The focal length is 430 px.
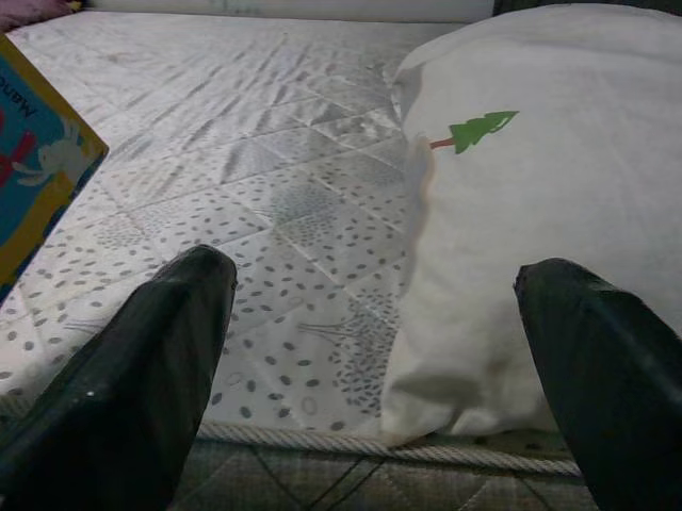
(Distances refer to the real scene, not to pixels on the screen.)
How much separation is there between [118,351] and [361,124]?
0.609 metres

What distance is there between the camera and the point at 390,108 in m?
0.695

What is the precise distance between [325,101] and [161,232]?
0.414 meters

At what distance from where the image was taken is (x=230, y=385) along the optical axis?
0.265 metres

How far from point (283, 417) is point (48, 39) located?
3.806 feet

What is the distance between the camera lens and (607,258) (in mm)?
196

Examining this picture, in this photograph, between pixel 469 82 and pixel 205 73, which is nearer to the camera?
pixel 469 82

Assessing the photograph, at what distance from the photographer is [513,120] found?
27.6cm

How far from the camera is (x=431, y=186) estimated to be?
11.07 inches

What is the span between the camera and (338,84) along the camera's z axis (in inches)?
30.95

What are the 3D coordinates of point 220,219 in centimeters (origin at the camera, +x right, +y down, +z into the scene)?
(-11.4, -3.0, 41.2)

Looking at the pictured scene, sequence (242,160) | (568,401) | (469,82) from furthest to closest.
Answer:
(242,160), (469,82), (568,401)

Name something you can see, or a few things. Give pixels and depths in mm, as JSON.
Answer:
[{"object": "white pillow", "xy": [532, 192], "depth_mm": 229}, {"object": "book", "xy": [37, 170], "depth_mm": 262}]

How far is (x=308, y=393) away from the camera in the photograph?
0.264 m

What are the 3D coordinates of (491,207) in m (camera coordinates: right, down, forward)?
(0.082, -0.025, 0.238)

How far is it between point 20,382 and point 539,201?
1.036 feet

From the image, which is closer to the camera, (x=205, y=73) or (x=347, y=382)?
(x=347, y=382)

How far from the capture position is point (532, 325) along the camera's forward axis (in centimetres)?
9.7
